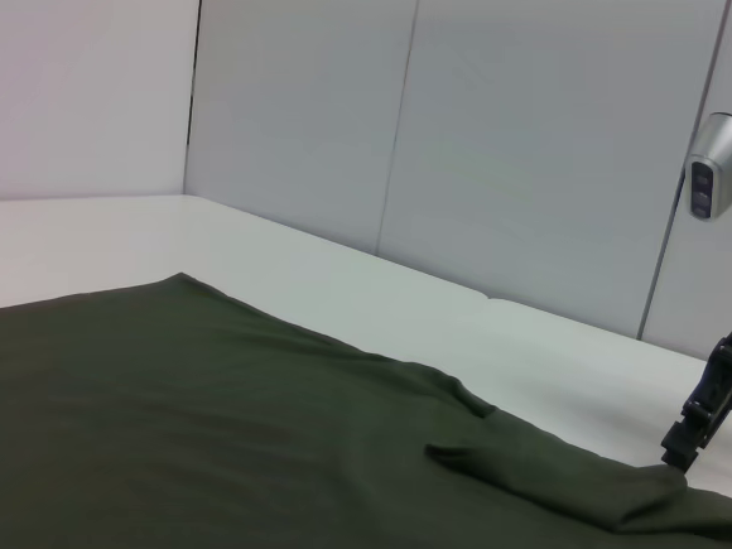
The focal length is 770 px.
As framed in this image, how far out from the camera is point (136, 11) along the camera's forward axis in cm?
114.8

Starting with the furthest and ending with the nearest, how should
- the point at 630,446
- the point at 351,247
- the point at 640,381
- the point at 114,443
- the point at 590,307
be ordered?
1. the point at 351,247
2. the point at 590,307
3. the point at 640,381
4. the point at 630,446
5. the point at 114,443

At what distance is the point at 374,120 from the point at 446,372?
19.32 inches

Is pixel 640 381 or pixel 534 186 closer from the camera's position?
pixel 640 381

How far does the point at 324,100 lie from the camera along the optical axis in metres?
1.130

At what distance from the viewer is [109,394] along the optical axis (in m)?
0.559

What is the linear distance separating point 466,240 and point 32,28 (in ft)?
2.099

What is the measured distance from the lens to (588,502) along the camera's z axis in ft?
1.680

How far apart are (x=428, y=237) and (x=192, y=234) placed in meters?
0.323

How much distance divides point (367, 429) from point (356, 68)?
2.177 ft

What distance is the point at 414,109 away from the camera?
104.5 centimetres

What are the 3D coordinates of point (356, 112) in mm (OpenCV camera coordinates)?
(-14, -231, 1101)

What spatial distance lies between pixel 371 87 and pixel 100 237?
419 mm

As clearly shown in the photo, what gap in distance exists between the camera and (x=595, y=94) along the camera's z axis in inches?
35.57

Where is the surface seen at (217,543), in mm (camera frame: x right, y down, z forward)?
(-79, 144, 413)

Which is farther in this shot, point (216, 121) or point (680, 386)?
point (216, 121)

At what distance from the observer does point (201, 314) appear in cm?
75.3

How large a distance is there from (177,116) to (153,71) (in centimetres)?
8.4

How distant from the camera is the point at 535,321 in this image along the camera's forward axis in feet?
2.996

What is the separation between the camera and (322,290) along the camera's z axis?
0.895 m

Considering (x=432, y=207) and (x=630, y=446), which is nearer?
(x=630, y=446)

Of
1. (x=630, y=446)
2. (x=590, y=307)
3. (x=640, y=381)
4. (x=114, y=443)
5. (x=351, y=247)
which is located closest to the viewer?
(x=114, y=443)

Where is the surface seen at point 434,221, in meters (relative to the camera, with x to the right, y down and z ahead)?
(0.094, -0.072, 1.048)
